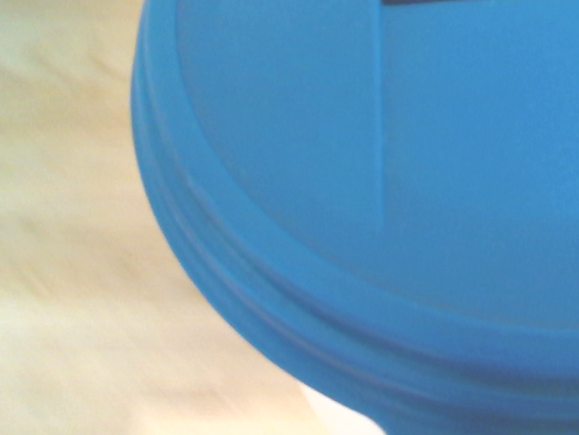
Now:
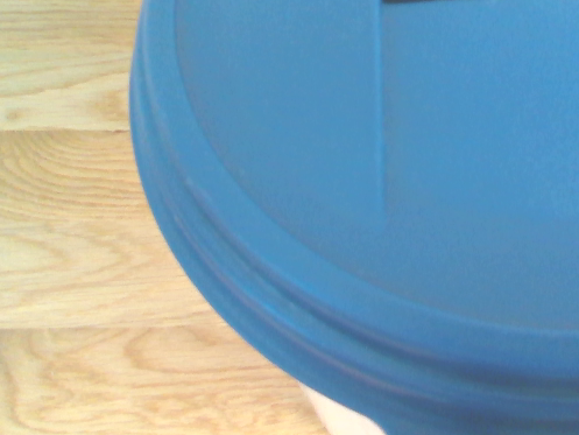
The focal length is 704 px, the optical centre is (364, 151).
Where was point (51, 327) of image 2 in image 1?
out of view
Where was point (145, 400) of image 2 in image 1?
out of view
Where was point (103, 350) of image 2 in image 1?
out of view
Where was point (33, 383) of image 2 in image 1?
out of view
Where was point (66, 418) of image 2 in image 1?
out of view
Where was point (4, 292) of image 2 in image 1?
out of view
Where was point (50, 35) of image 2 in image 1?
out of view
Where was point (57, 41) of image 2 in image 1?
out of view
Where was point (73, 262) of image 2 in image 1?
out of view
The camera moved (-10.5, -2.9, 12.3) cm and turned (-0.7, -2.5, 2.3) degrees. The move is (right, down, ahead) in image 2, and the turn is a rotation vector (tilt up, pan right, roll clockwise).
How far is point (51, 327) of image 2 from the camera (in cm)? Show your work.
In image 1: out of view, so can't triangulate
Depth ≈ 30.1 cm
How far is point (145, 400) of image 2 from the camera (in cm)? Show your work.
In image 1: out of view, so can't triangulate
Depth ≈ 28.5 cm
